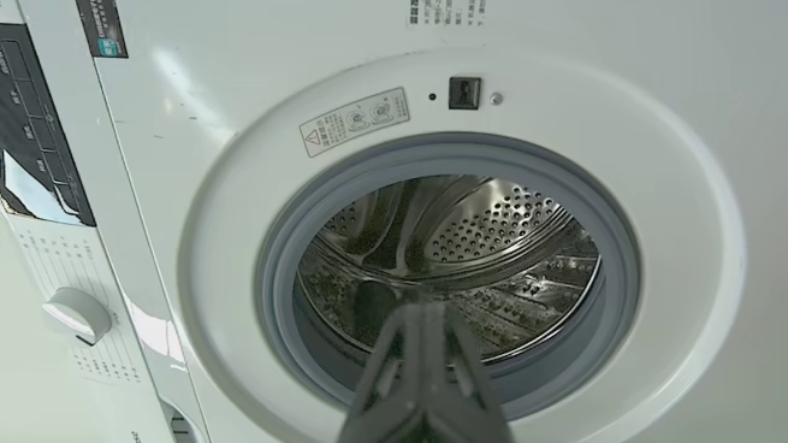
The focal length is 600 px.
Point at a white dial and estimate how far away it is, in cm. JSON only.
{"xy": [76, 309], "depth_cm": 51.0}
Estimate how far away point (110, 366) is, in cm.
57.4
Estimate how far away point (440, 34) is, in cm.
37.1
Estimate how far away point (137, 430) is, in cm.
63.2
